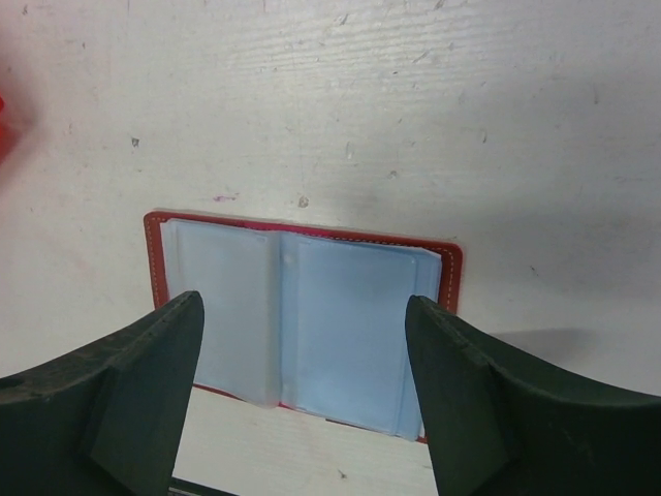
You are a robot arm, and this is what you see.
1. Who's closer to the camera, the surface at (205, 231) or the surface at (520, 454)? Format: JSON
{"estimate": "surface at (520, 454)"}
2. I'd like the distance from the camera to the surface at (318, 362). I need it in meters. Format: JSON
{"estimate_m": 0.224}
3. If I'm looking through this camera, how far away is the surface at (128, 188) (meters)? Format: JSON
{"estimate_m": 0.234}
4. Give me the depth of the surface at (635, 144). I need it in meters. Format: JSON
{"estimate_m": 0.163}
